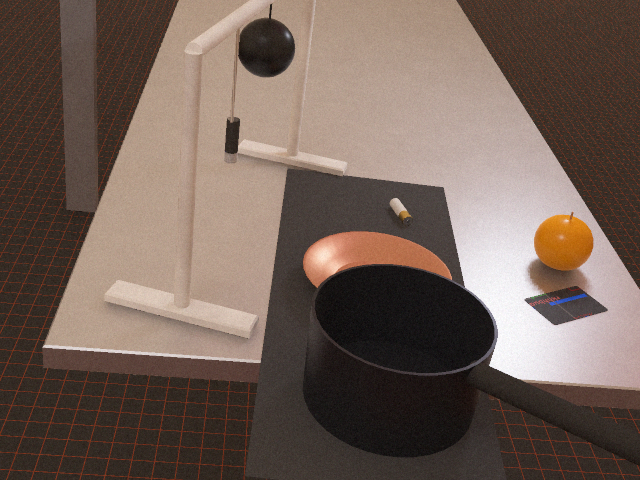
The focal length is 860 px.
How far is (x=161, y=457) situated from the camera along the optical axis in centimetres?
158.9

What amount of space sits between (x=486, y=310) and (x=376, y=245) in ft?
0.852

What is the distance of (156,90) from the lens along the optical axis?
1419 millimetres

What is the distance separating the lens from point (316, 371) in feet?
2.501

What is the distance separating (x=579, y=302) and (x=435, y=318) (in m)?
0.241

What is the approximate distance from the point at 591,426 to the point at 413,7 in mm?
1584

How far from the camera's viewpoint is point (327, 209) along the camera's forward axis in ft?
3.715

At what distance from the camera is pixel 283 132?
52.51 inches

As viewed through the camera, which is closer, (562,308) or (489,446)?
(489,446)

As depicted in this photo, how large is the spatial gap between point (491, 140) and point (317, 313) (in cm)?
70.2

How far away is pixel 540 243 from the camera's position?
105.0 cm

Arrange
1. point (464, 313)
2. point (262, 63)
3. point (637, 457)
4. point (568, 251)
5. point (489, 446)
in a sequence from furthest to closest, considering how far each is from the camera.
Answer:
point (568, 251), point (262, 63), point (464, 313), point (489, 446), point (637, 457)

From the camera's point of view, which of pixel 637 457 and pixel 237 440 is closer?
pixel 637 457

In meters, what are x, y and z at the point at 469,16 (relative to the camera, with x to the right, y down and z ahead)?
(0.790, -1.181, 4.537)

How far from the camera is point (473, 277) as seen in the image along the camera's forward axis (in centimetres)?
103.1

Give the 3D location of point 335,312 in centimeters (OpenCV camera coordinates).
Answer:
(1.5, 7.1, 84.6)

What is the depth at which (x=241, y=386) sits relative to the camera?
70.32 inches
